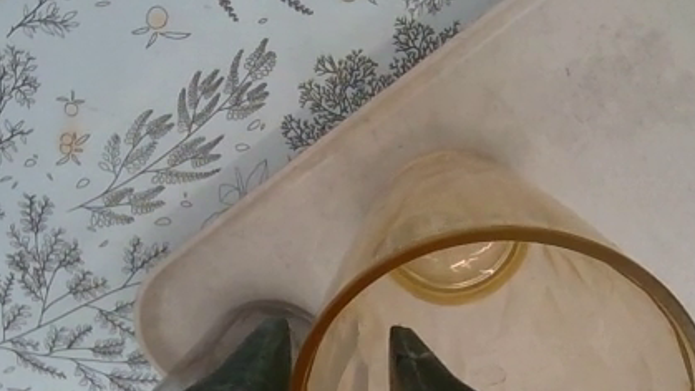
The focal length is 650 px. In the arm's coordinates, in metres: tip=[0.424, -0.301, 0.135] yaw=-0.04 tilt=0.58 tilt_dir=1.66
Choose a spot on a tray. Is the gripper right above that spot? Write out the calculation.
Tray: at (642, 82)
Going straight down, the gripper lands at: (337, 334)
Error right in the picture: about 0.100 m
Error up in the picture: about 0.053 m
Picture right, in the arm's axes = (cos(yaw), sin(yaw)) = (cos(-0.04), sin(-0.04)) = (0.999, -0.040)
Picture up, in the arm's axes = (-sin(yaw), cos(yaw)) = (0.040, 0.999)
Move = error right * picture right + error up * picture up = 0.100 * (0.999, -0.040) + 0.053 * (0.040, 0.999) = (0.102, 0.049) m
Goal = tip + move = (0.424, -0.301) + (0.102, 0.049) = (0.526, -0.252) m
Distance to move = sqrt(0.102^2 + 0.049^2) = 0.113 m
Lined up (within 0.02 m)? 0.113 >= 0.02, so no
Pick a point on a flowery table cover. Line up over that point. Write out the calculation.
Flowery table cover: at (70, 52)
Going straight down, the gripper lands at: (337, 334)
Error right in the picture: about -0.117 m
Error up in the picture: about 0.064 m
Picture right, in the arm's axes = (cos(yaw), sin(yaw)) = (cos(-0.04), sin(-0.04)) = (0.999, -0.040)
Picture up, in the arm's axes = (-sin(yaw), cos(yaw)) = (0.040, 0.999)
Move = error right * picture right + error up * picture up = -0.117 * (0.999, -0.040) + 0.064 * (0.040, 0.999) = (-0.114, 0.069) m
Goal = tip + move = (0.424, -0.301) + (-0.114, 0.069) = (0.310, -0.232) m
Distance to move = sqrt((-0.114)^2 + 0.069^2) = 0.133 m
Lined up to begin with (within 0.02 m)? 0.133 >= 0.02, so no
